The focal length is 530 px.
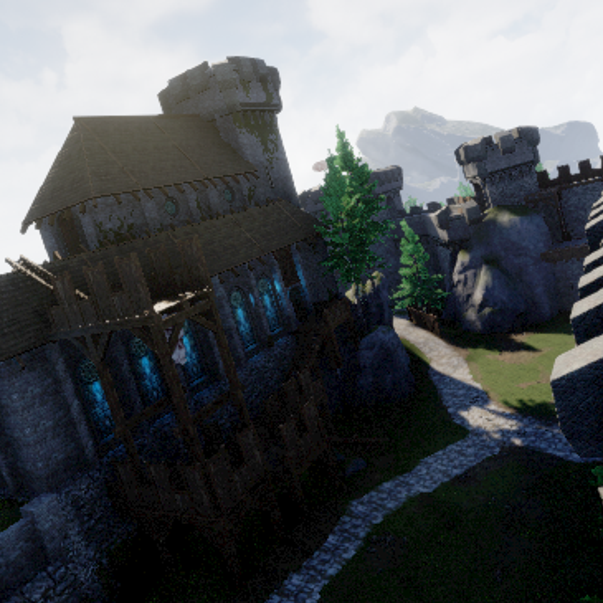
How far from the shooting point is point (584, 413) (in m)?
11.2

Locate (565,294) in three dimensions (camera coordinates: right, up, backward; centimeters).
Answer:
(2455, 77, -4877)

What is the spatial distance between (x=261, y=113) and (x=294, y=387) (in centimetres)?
2470

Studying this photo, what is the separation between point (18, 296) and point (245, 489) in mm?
12653

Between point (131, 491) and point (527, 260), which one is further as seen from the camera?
point (527, 260)

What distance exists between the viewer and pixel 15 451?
2283cm

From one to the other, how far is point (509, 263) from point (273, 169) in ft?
79.2

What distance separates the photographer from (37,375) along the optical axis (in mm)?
22418

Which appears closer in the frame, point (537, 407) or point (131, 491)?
point (131, 491)

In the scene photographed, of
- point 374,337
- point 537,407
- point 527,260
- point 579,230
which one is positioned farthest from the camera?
point 579,230

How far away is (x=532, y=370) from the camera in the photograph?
3944 cm

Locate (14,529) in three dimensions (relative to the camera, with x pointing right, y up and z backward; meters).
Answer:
(-10.61, -8.35, -20.30)

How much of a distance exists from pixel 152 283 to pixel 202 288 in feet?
9.24

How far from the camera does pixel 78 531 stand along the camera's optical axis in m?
22.0

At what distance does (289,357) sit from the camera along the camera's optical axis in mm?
36122

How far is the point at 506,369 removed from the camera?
41062mm

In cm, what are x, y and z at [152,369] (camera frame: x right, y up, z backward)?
(-759, -337, -2746)

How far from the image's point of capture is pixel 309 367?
3388 centimetres

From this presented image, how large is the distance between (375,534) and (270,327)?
52.0 ft

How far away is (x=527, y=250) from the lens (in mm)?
49183

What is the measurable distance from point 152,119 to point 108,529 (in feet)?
87.2

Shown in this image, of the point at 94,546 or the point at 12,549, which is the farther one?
the point at 94,546

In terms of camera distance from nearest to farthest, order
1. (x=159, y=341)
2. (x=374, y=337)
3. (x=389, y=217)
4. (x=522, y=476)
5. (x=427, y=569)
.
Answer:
(x=159, y=341)
(x=427, y=569)
(x=522, y=476)
(x=374, y=337)
(x=389, y=217)
